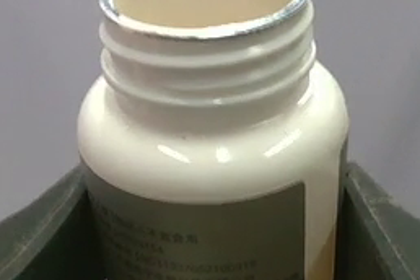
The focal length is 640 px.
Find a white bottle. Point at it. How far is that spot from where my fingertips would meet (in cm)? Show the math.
Where the fingertips would meet: at (224, 176), depth: about 14.9 cm
White bottle: at (212, 188), depth: about 9.9 cm
Forward = object depth - fingertip depth = 9.9 - 14.9 = -5.0 cm
Right of the fingertips: about 0.0 cm
Down from the fingertips: about -0.4 cm
Distance = sqrt(forward^2 + right^2 + down^2) = sqrt((-5.0)^2 + 0.0^2 + (-0.4)^2) = 5.0 cm
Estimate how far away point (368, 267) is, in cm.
9.9
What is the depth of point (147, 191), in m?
0.101
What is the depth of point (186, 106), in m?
0.097
